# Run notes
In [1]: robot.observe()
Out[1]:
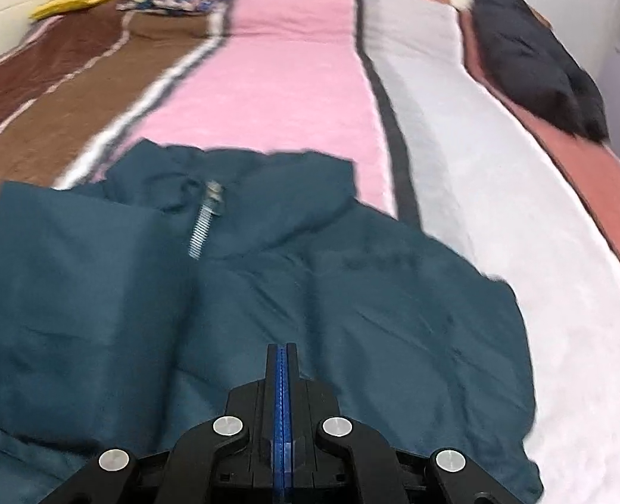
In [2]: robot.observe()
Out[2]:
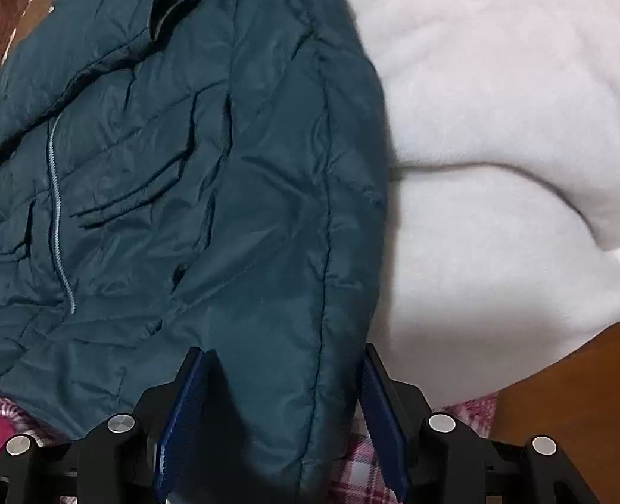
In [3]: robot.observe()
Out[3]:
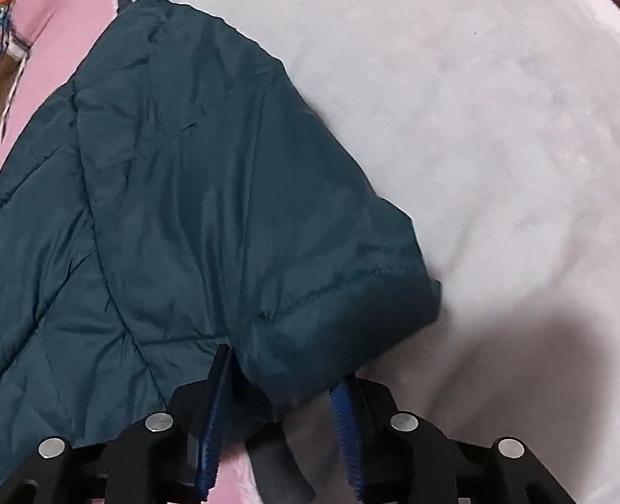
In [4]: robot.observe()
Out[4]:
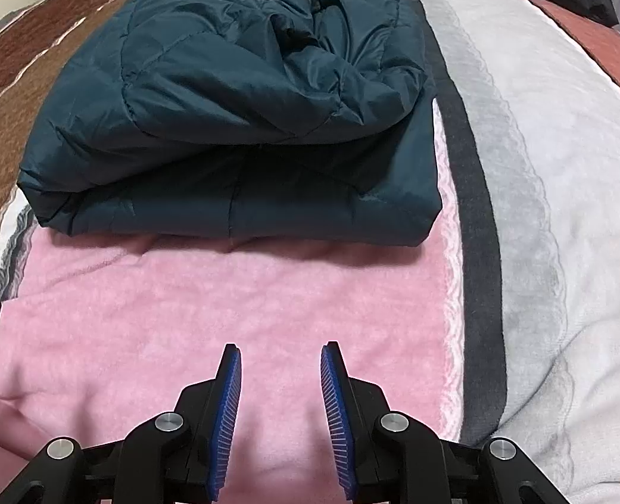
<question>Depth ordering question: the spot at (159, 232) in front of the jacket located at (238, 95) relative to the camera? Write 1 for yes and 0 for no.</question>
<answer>0</answer>
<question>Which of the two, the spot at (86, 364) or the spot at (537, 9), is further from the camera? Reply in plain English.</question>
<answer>That's the spot at (537, 9).</answer>
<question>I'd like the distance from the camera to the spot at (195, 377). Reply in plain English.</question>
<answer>18.6 centimeters.</answer>
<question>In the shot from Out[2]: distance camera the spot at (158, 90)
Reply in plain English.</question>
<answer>I'd say 22.0 centimeters.</answer>
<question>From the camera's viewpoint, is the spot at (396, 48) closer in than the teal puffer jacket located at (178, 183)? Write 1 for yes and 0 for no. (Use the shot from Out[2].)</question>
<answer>1</answer>
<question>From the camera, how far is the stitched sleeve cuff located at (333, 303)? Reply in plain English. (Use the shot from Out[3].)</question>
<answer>10.7 centimeters.</answer>
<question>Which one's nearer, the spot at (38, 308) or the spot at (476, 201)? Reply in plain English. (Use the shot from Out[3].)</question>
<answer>The nearer one is the spot at (476, 201).</answer>
